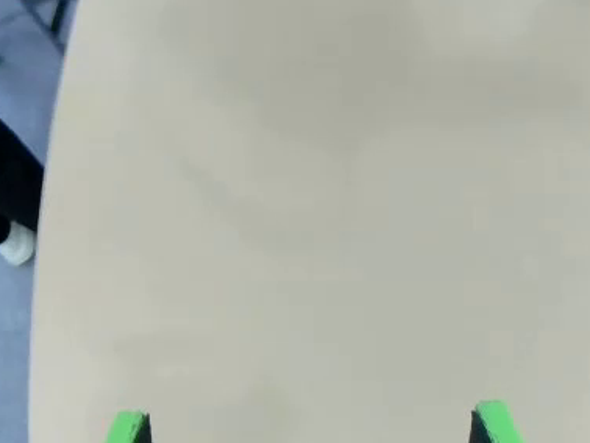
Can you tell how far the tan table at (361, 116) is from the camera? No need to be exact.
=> 0.49 m
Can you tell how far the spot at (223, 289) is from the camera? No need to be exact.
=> 0.48 m
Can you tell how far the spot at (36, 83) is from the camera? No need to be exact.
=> 1.73 m
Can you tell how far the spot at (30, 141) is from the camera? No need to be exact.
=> 1.68 m
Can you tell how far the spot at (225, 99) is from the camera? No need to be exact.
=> 0.52 m
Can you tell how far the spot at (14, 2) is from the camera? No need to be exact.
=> 1.88 m
